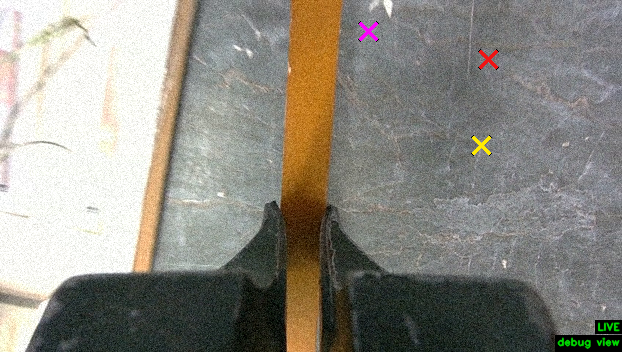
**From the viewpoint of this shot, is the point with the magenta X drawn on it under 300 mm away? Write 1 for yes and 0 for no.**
1

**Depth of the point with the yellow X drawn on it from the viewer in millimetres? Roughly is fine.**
171 mm

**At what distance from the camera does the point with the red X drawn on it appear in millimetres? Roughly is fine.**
161 mm

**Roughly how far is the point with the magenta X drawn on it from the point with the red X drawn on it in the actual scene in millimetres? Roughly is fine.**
64 mm

